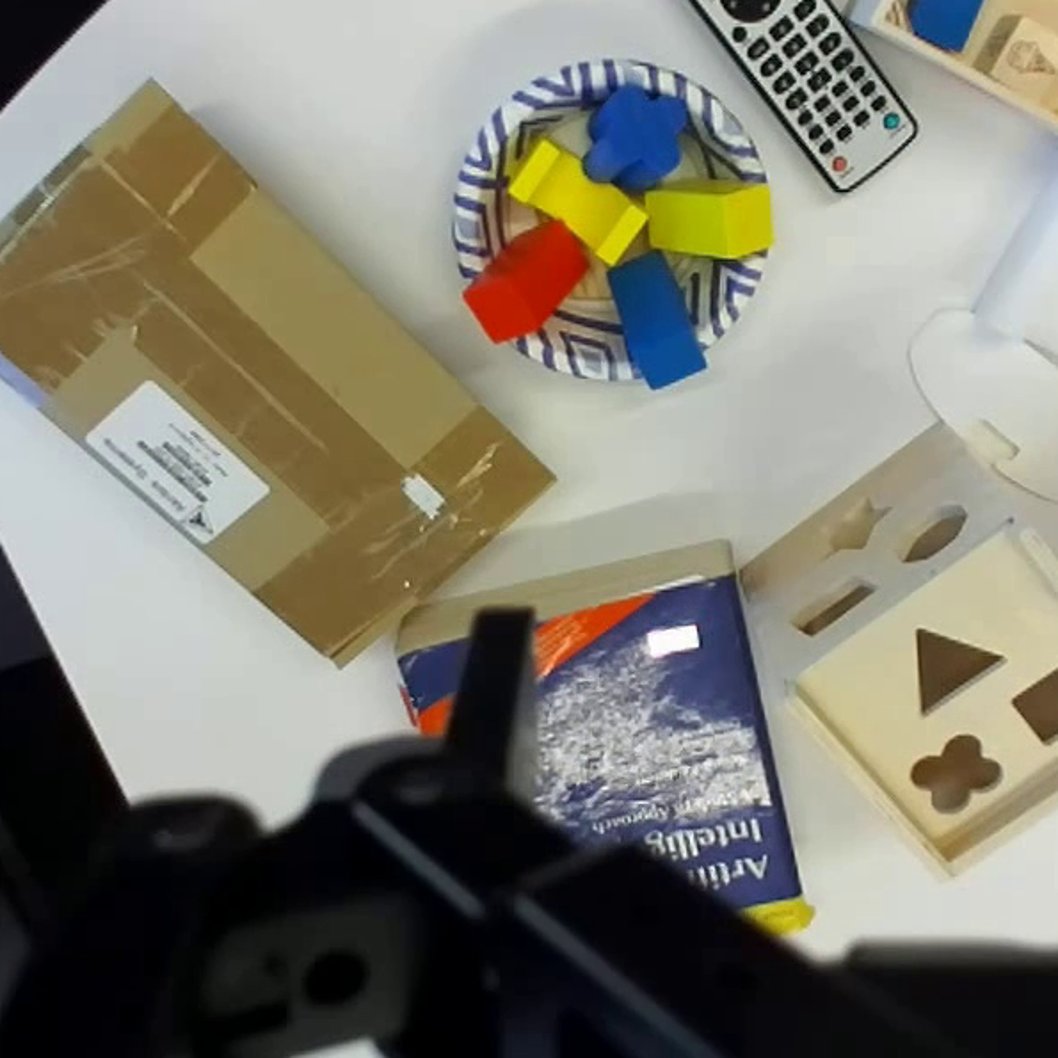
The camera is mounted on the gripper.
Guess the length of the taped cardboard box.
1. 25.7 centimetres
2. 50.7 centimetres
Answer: 1
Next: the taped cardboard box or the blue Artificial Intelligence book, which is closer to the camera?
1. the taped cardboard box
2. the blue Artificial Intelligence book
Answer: 1
